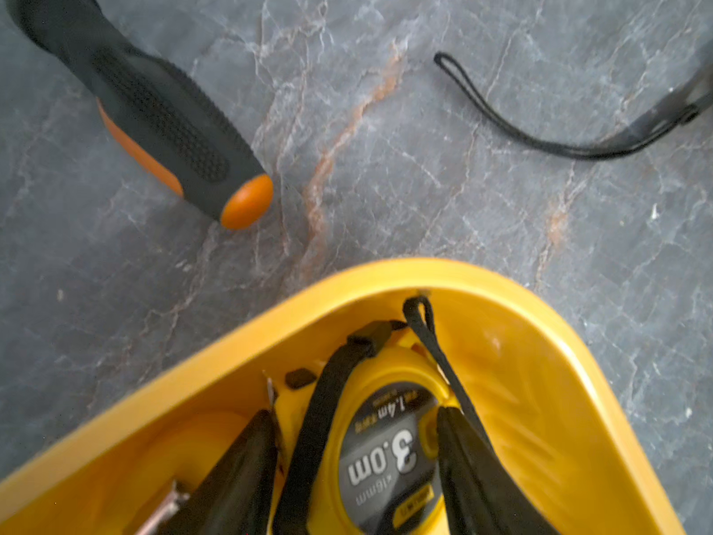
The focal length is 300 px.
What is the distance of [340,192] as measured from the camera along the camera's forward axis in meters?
0.125

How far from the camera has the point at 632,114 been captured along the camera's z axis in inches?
5.79

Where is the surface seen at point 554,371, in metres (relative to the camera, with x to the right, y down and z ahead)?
(0.049, 0.024, 0.075)

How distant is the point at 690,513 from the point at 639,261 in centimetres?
11.9

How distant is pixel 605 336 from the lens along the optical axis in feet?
0.476

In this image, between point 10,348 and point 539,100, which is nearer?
point 10,348

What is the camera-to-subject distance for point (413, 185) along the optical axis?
130 mm

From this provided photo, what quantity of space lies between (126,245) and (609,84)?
0.745 feet

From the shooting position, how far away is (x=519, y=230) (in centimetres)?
13.8

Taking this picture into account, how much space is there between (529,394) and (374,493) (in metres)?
0.054

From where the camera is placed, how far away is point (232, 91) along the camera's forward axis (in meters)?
0.118

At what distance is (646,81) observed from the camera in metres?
0.149

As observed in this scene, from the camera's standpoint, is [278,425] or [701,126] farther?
[701,126]

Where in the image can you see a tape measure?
(383,444)

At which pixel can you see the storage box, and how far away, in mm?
[383,278], 60 mm

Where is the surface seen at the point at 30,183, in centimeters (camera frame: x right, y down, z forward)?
(-12.0, -2.9, 10.8)

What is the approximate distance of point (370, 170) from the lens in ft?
0.417

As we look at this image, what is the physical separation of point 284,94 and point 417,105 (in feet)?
0.188
